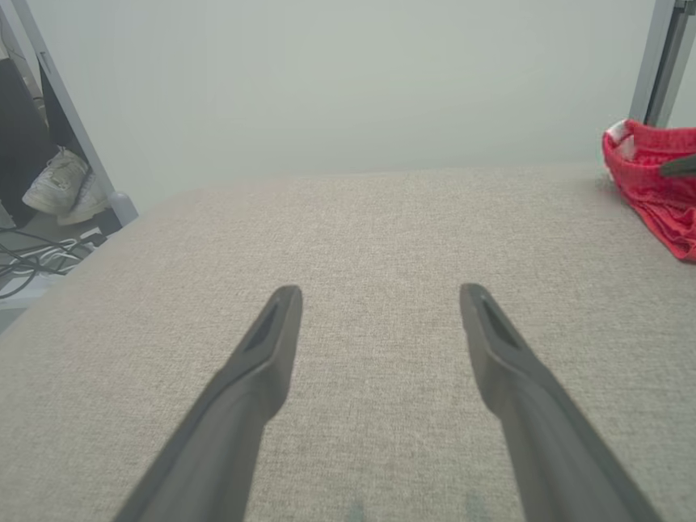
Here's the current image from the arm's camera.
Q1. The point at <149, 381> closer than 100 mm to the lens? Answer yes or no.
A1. no

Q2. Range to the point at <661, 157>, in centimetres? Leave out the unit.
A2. 27.8

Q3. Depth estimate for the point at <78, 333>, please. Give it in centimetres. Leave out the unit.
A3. 29.2

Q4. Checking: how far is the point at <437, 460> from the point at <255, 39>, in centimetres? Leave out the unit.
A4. 64.6

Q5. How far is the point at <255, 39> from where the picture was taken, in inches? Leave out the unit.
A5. 24.3

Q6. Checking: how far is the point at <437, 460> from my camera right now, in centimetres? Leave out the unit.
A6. 17.1

